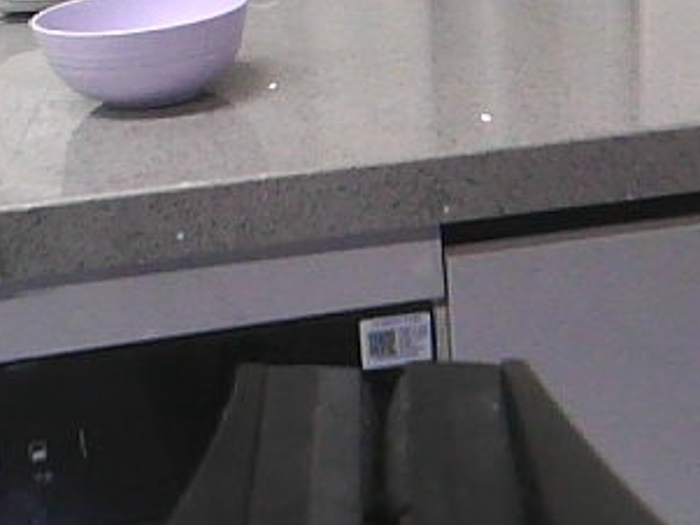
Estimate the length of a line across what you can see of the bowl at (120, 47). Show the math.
Real span ≈ 11.7 cm
Edge pixels: (44, 52), (241, 41)
Apparent span = sqrt((241 - 44)^2 + (52 - 41)^2) = 197 px
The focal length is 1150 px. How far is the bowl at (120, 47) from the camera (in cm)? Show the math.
Depth = focal length * real span / apparent span = 1150 * 11.7 / 197 = 68.3 cm
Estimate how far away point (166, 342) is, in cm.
61.9
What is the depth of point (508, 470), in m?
0.10
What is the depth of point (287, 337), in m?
0.63
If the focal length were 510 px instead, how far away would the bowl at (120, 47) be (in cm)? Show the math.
Depth = focal length * real span / apparent span = 510 * 11.7 / 197 = 30.3 cm
